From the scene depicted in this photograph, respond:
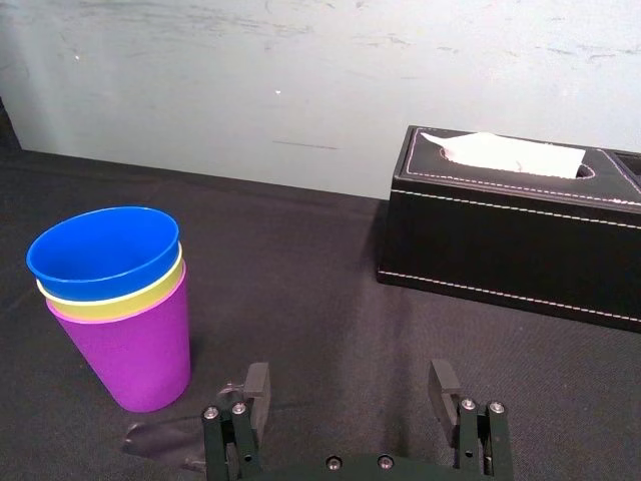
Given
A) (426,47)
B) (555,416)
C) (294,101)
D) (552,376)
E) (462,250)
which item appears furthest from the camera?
(294,101)

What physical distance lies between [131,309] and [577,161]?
0.303 meters

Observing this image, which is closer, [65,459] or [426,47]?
[65,459]

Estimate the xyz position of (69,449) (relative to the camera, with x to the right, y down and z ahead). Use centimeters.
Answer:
(-13.4, 10.7, 20.5)

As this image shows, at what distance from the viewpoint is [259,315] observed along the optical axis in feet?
0.961

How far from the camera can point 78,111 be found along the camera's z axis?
2.650 feet

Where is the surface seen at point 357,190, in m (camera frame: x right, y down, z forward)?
(0.062, -0.105, 0.745)

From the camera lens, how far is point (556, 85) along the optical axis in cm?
56.9

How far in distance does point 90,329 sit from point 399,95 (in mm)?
584

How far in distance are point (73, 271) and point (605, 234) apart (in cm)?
31.7

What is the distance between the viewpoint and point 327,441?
8.45 inches

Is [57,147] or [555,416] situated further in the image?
[57,147]

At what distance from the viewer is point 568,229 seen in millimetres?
261

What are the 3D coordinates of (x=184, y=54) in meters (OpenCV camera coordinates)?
(-0.244, -0.337, 0.686)

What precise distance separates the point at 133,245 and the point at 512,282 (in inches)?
10.24

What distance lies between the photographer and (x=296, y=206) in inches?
16.97

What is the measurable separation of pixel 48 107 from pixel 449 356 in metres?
0.939

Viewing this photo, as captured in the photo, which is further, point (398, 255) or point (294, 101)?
point (294, 101)

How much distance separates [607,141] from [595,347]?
0.457 metres

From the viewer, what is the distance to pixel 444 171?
28.5 cm

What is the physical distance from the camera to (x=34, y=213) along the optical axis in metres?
0.400

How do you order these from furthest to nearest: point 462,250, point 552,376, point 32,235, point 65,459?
1. point 32,235
2. point 462,250
3. point 552,376
4. point 65,459

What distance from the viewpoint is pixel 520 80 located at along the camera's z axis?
57.7 centimetres
